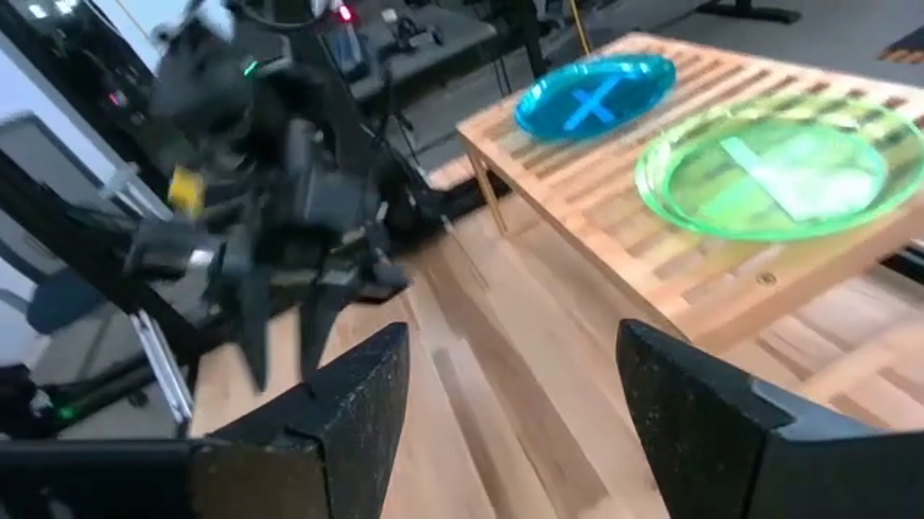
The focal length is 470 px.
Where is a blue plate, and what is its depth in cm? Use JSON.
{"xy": [598, 92], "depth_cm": 48.3}
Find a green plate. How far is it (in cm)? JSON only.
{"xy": [781, 167], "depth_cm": 30.7}
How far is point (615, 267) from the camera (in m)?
0.301
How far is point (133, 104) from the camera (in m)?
3.016
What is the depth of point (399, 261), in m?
0.698
